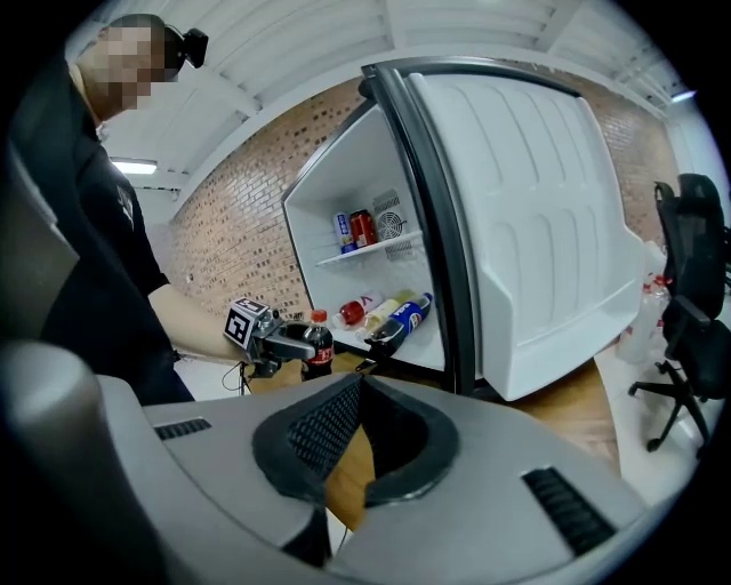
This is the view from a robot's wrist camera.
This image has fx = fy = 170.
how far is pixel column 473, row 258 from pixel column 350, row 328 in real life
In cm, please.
Just about 40.3 cm.
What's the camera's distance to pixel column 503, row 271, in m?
It's about 0.169 m away.
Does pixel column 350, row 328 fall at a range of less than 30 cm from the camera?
no
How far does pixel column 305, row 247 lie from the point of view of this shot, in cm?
49.7 cm.
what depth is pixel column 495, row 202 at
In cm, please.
Depth: 15.3 cm.
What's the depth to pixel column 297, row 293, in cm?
Pixel column 297, row 293 sits about 146.7 cm away.
